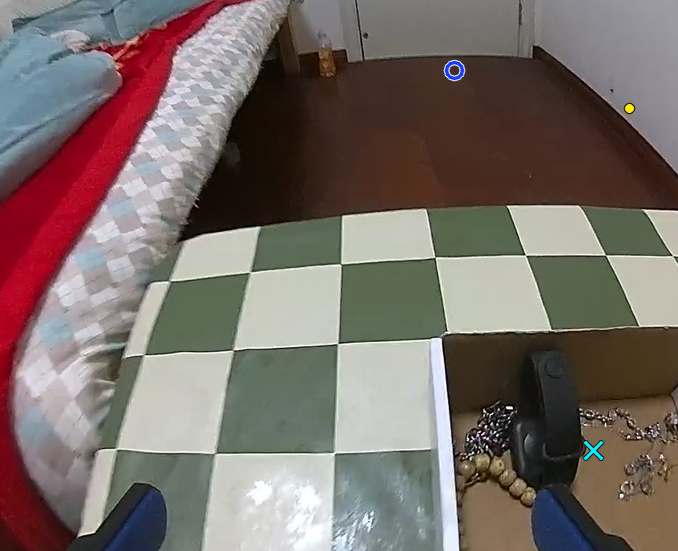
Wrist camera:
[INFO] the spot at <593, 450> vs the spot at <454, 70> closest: The spot at <593, 450>
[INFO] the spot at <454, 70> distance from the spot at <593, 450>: 1980 mm
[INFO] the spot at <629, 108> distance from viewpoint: 1244 mm
